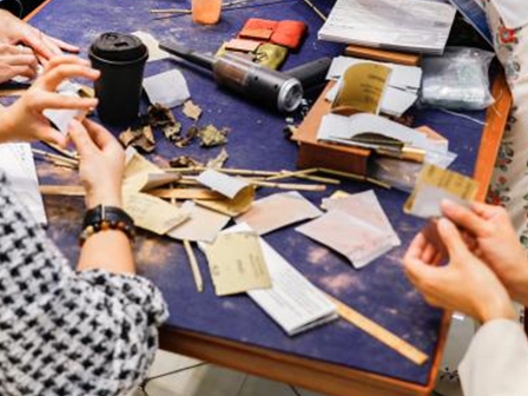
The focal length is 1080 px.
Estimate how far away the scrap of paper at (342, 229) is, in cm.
168.8
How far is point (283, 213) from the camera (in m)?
1.729
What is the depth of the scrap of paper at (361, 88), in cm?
191.2
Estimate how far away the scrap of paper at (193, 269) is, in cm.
160.2
